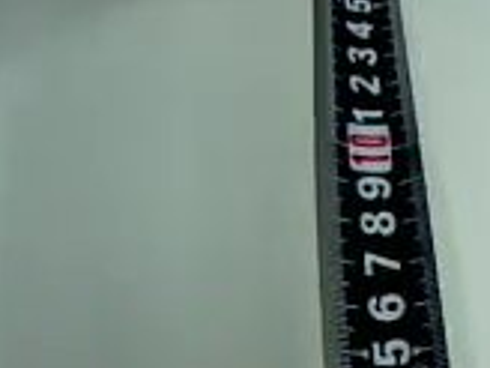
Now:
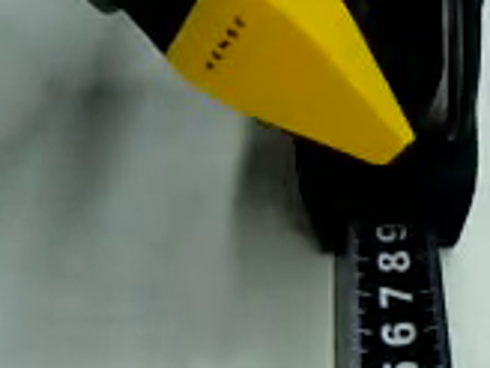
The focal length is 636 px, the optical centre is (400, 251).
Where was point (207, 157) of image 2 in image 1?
out of view
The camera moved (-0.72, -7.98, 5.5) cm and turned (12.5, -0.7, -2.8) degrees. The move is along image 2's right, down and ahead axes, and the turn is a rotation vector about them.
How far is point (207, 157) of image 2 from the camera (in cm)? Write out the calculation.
Match in image 1: out of view, so can't triangulate
Depth ~ 19.1 cm
